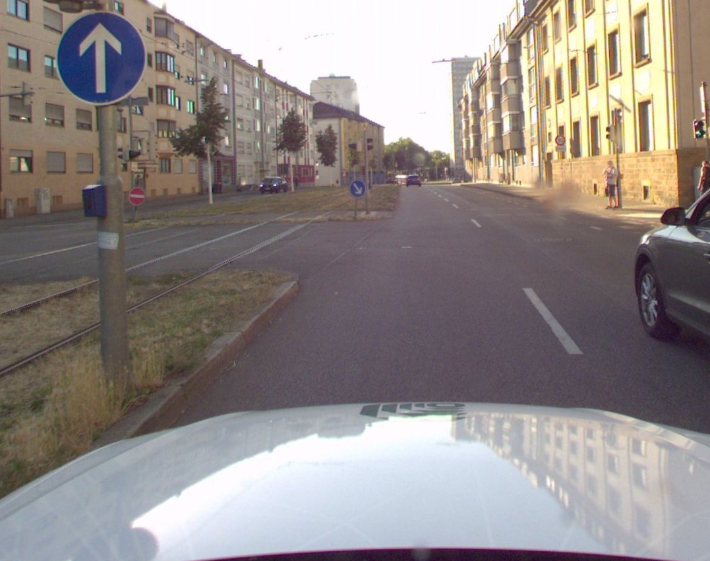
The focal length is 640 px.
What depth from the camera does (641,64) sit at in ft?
74.4

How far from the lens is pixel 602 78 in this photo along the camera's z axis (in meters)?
27.4

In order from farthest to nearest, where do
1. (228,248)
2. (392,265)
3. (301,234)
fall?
(301,234) > (228,248) > (392,265)

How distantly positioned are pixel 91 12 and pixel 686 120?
831 inches

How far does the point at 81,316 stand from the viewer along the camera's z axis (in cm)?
752

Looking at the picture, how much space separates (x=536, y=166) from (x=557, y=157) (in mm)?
5975

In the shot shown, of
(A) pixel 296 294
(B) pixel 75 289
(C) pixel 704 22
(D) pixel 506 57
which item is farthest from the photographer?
(D) pixel 506 57

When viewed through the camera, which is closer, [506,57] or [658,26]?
[658,26]

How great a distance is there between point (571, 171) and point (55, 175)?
29.7 metres

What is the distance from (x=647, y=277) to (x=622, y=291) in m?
2.01

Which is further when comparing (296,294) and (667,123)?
(667,123)

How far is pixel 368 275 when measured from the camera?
9.54 m

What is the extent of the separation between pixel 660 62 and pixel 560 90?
15337mm

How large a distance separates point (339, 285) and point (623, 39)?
21.4 metres

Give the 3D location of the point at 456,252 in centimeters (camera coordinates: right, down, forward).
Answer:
(189, -52, 1167)

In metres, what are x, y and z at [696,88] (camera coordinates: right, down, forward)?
(11.59, -6.30, 20.02)

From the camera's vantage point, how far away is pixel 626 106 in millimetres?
24774

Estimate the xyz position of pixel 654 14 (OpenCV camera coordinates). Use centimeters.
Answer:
(1088, -936, 2105)

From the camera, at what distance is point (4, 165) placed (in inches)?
1336

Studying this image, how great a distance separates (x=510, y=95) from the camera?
47.8m

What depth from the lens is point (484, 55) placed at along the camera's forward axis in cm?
6784

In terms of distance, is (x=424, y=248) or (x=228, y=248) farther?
(x=228, y=248)

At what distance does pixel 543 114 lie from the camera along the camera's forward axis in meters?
39.9
